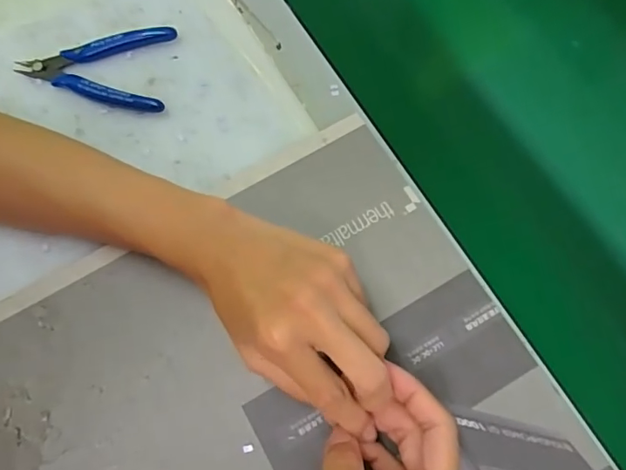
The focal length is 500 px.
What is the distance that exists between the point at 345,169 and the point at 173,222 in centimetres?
12.8

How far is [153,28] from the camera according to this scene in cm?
39.3

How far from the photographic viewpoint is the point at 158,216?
289 mm

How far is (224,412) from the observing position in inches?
11.92

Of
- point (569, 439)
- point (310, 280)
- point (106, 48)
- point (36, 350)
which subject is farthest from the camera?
point (106, 48)

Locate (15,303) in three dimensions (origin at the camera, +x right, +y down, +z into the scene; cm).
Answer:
(-19.8, 4.6, 33.0)

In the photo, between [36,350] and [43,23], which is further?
[43,23]

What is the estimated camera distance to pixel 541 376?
0.301m

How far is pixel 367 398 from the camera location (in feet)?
0.794

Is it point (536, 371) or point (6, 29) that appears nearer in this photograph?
point (536, 371)

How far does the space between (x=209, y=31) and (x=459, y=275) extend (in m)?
0.276

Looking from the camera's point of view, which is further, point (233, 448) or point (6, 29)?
point (6, 29)

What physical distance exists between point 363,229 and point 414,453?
0.142 meters

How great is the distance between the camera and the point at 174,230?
28.6cm

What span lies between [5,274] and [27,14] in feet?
0.736

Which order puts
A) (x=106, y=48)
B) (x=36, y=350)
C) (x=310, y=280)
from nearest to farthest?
(x=310, y=280)
(x=36, y=350)
(x=106, y=48)

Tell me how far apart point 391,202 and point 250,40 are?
0.602 ft

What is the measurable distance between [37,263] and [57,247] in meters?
0.017

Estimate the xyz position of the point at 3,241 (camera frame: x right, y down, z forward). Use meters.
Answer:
(-0.217, 0.005, 0.347)

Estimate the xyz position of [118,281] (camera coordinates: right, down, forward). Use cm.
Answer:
(-13.1, 3.1, 33.4)

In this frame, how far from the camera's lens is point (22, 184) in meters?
0.306

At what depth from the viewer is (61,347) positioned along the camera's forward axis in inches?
12.75

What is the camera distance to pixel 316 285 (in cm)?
24.9
